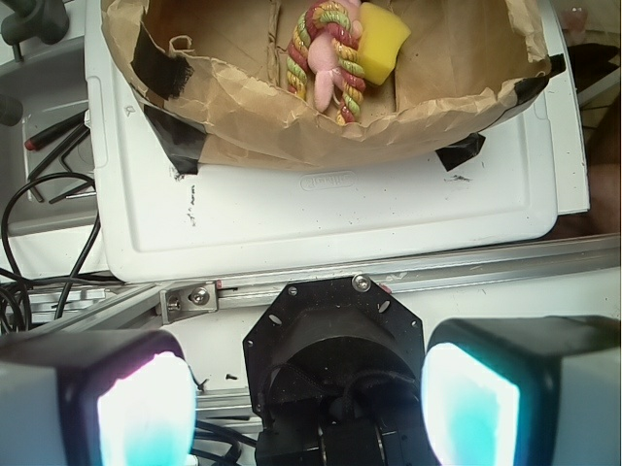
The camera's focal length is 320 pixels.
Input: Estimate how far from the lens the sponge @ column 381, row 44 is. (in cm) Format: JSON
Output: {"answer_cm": 25.4}
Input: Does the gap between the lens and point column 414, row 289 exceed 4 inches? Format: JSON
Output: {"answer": true}
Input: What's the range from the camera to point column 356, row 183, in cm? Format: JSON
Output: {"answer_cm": 27.4}
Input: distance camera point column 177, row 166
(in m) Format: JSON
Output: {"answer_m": 0.278}
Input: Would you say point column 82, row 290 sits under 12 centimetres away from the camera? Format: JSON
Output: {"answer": false}
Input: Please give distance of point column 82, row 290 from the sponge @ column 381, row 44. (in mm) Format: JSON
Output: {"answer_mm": 344}
